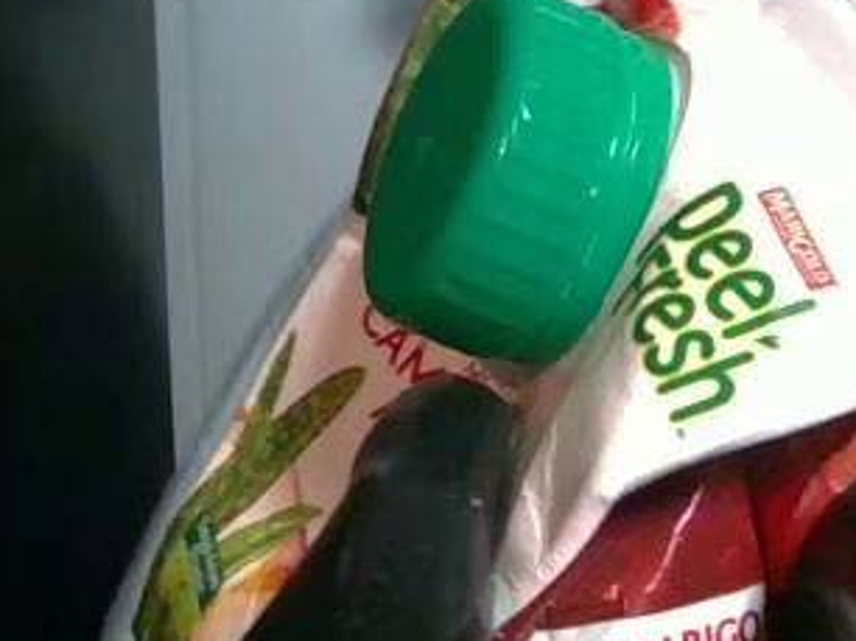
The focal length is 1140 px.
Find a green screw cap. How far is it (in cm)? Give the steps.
Pixel: (518, 169)
Endpoints: (438, 339), (589, 8)
Size in pixels = √((589 - 438)² + (339 - 8)²) = 364 px
Real size ≈ 3.0 cm
Distance from the camera = focal length · real size / size in pixels = 1140 · 3.0 / 364 = 9.4 cm
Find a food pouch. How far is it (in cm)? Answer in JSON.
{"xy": [762, 320], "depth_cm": 7.7}
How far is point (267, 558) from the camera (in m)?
0.117
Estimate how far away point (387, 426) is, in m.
0.087
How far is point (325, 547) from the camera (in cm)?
7.2
